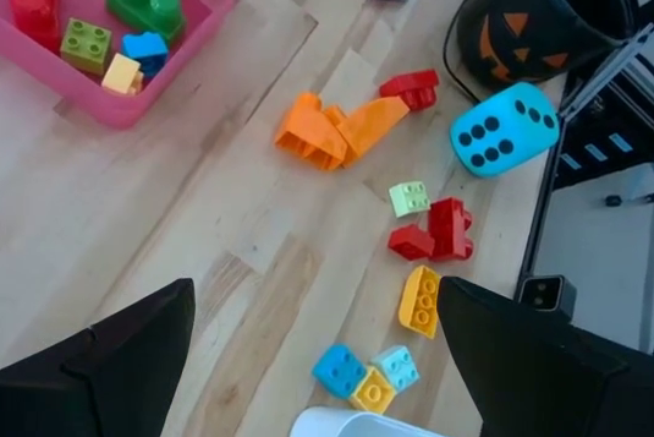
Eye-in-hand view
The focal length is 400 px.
In a horizontally flipped copy of this photo, which side would the blue brick at (338,371) be on compared with the green brick at (88,38), left or right?

left

If you edit the photo so the blue brick at (338,371) and the green brick at (88,38) trade places, would the blue brick at (338,371) then be on the right or left of the green brick at (88,38)?

left

